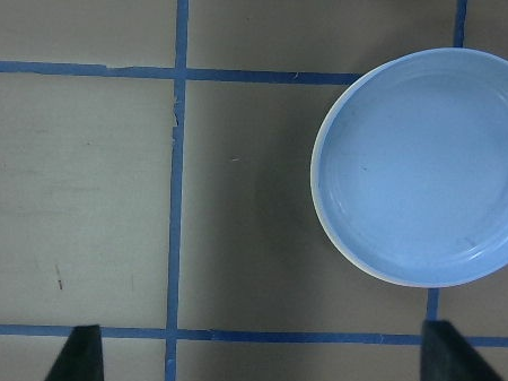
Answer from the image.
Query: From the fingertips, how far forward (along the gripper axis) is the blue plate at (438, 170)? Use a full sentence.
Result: The forward distance from the fingertips along the gripper's axis to the blue plate at (438, 170) is 31.4 cm.
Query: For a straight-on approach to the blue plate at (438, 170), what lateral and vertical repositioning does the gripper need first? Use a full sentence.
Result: Getting the TCP in line with the blue plate at (438, 170) takes 18.8 cm to the right and 0.3 cm up.
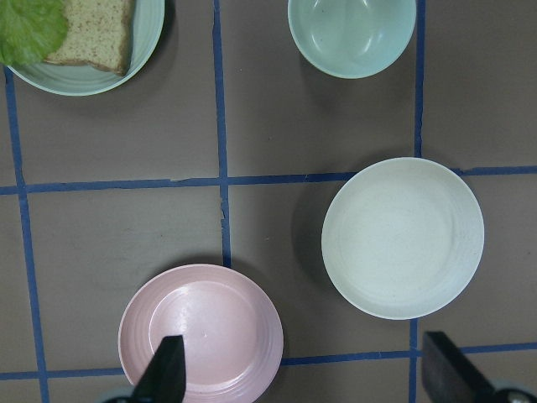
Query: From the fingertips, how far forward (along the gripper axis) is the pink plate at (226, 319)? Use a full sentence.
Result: The forward distance from the fingertips along the gripper's axis to the pink plate at (226, 319) is 33.3 cm.
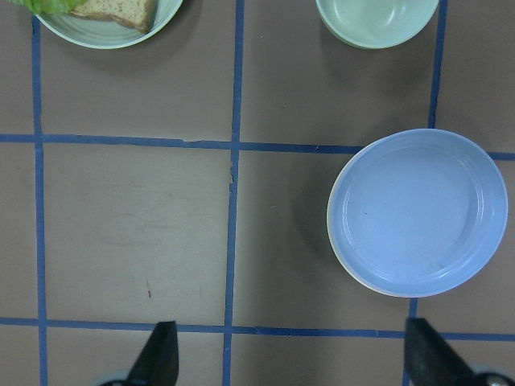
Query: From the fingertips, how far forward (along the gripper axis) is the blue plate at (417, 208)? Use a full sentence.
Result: The forward distance from the fingertips along the gripper's axis to the blue plate at (417, 208) is 31.8 cm.
